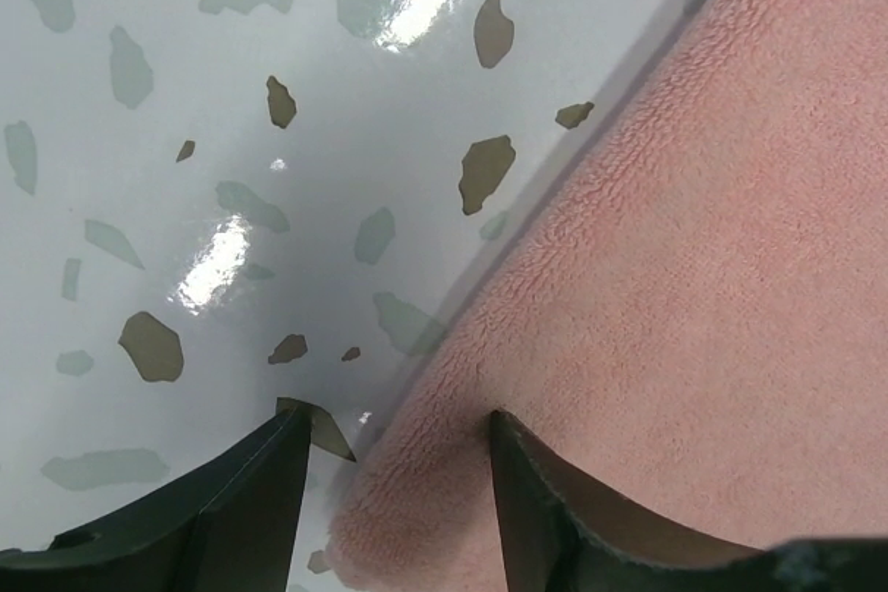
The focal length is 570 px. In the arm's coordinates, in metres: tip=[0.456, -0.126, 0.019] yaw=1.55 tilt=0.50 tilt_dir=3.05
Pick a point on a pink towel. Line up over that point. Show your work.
Pink towel: at (680, 327)
Where the gripper would land: (397, 417)
Offset right in the picture ≈ 0.076 m
Offset up in the picture ≈ 0.023 m
Picture right, in the arm's axes = (cos(yaw), sin(yaw)) = (cos(1.55), sin(1.55)) = (0.021, 1.000)
Picture up, in the arm's axes = (-sin(yaw), cos(yaw)) = (-1.000, 0.021)
Move = offset right · picture right + offset up · picture up = 0.076 · (0.021, 1.000) + 0.023 · (-1.000, 0.021) = (-0.021, 0.076) m
Goal = tip + move = (0.456, -0.126) + (-0.021, 0.076) = (0.435, -0.050) m
Distance to move = √((-0.021)² + 0.076²) = 0.079 m
Lined up already (within 0.02 m)? 0.079 ≥ 0.02, so no
